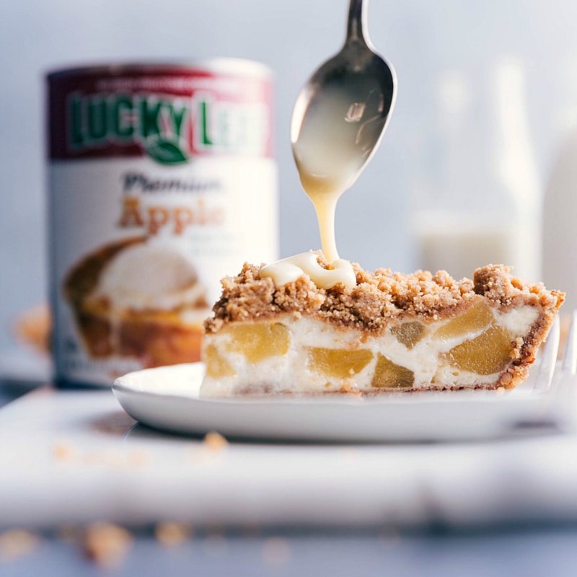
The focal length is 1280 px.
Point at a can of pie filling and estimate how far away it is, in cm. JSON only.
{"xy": [151, 205], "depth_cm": 46.3}
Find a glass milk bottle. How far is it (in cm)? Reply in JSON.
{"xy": [480, 179], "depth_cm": 56.8}
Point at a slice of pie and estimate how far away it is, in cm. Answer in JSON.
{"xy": [373, 333], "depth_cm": 37.0}
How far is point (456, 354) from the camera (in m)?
0.377
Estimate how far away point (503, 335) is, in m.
0.378
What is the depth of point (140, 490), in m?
0.299
